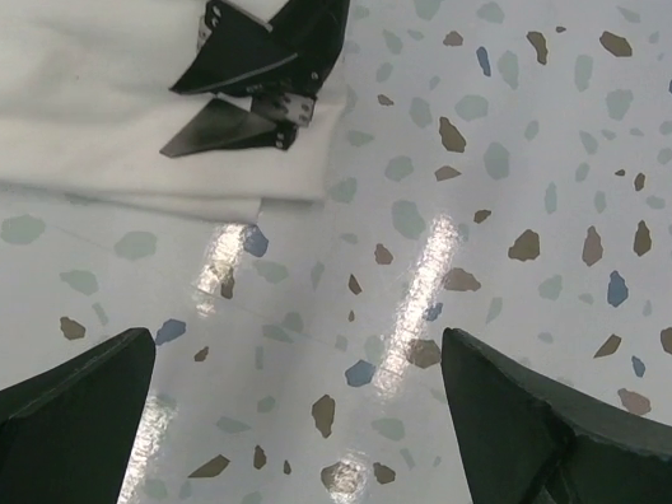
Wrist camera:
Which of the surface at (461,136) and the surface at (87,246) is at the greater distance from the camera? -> My answer is the surface at (461,136).
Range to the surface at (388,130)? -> Around 9.9 in.
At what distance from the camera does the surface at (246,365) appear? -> Roughly 9.0 in from the viewpoint.
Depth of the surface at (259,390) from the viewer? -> I'd say 9.0 in.
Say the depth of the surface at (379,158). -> It's roughly 9.8 in from the lens.
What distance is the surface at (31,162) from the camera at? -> It's roughly 8.5 in from the lens.
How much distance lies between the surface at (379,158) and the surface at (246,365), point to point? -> Just about 4.7 in.
